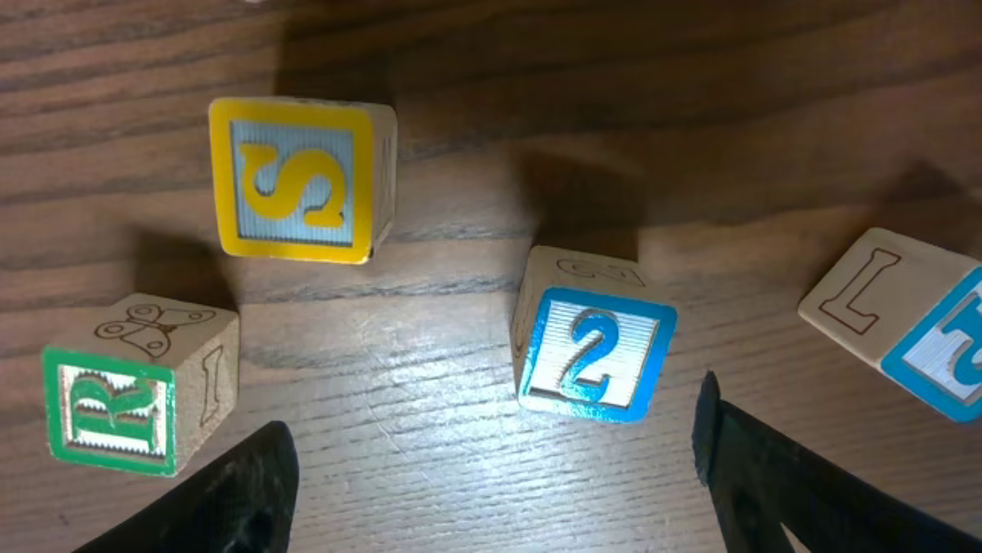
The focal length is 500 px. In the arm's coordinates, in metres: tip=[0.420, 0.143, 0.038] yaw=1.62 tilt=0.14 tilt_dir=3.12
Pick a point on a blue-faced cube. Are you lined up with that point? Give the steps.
Blue-faced cube: at (936, 332)
Spot straight below the gripper: (485, 352)
Gap right in the picture ≈ 0.096 m
Gap up in the picture ≈ 0.018 m
Picture right, in the arm's axes = (cos(yaw), sin(yaw)) = (cos(1.62), sin(1.62)) = (-0.049, 0.999)
Picture up, in the arm's axes = (-sin(yaw), cos(yaw)) = (-0.999, -0.049)
Move = gap right · picture right + gap up · picture up = 0.096 · (-0.049, 0.999) + 0.018 · (-0.999, -0.049) = (-0.023, 0.095) m
Target = tip + move = (0.420, 0.143) + (-0.023, 0.095) = (0.397, 0.238) m
Distance to move = √((-0.023)² + 0.095²) = 0.098 m
Lined up (within 0.02 m)? 0.098 ≥ 0.02, so no
